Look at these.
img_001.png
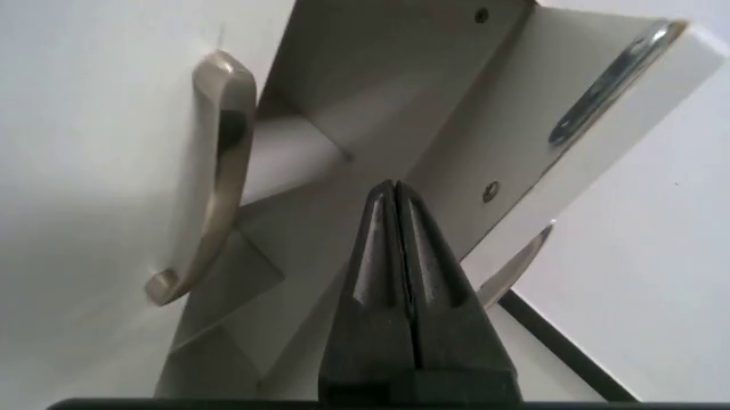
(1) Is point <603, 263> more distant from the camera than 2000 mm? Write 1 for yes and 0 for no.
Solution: 0
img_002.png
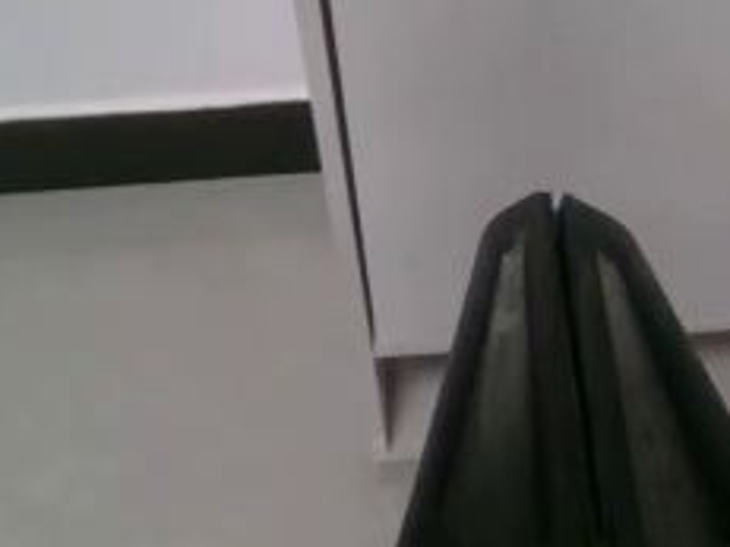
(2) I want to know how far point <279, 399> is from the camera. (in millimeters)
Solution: Approx. 654 mm.
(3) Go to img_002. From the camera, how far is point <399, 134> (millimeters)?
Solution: Approx. 393 mm.
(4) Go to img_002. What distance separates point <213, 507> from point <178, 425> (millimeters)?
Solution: Approx. 60 mm.
